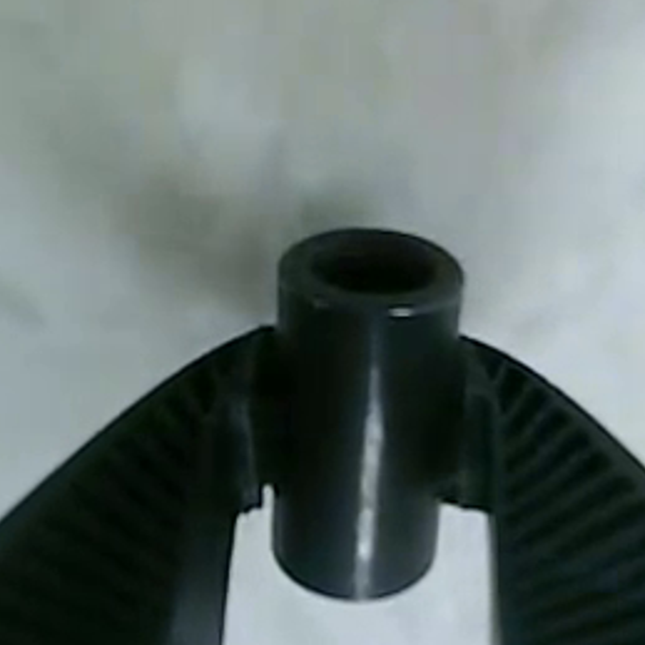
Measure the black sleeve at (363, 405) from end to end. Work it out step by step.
Actual size ≈ 4.0 cm
Edge pixels: (351, 598), (374, 230)
Size in pixels = sqrt((374 - 351)^2 + (598 - 230)^2) = 369 px
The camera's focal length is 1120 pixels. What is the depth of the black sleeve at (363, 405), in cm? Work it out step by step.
Depth = focal length * actual size / size in pixels = 1120 * 4.0 / 369 = 12.1 cm
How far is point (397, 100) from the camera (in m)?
0.124
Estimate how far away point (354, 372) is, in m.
0.114
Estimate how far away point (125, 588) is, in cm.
9.0
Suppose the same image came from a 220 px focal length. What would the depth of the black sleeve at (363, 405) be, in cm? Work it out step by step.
Depth = focal length * actual size / size in pixels = 220 * 4.0 / 369 = 2.4 cm
